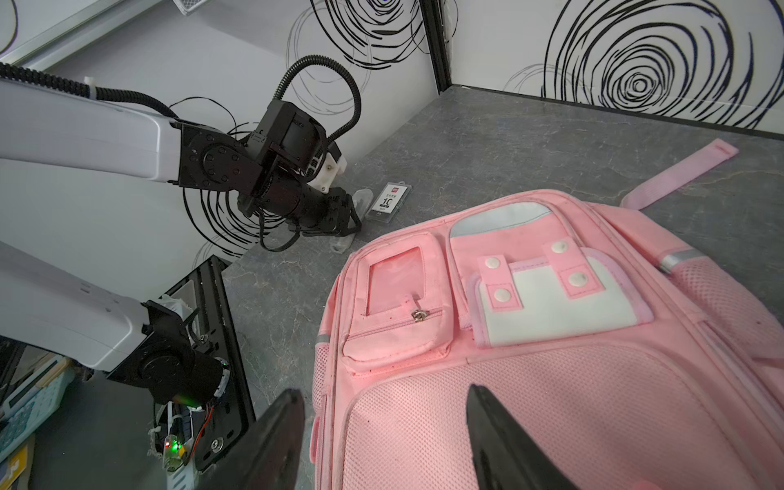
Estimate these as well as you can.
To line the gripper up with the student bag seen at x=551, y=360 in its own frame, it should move 115 mm right and 60 mm down.
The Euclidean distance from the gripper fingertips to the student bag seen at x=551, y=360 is 146 mm.
